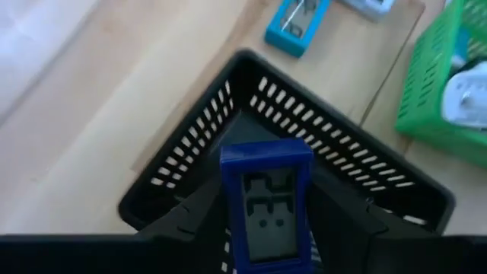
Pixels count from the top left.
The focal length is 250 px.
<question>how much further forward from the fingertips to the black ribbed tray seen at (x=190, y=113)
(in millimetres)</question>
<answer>about 32 millimetres</answer>
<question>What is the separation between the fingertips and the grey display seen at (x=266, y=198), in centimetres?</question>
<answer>about 1.5 centimetres</answer>
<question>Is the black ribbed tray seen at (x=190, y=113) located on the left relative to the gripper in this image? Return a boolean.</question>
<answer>true</answer>
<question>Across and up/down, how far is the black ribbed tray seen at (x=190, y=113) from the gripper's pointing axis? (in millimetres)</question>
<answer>40 millimetres to the left, 23 millimetres up</answer>
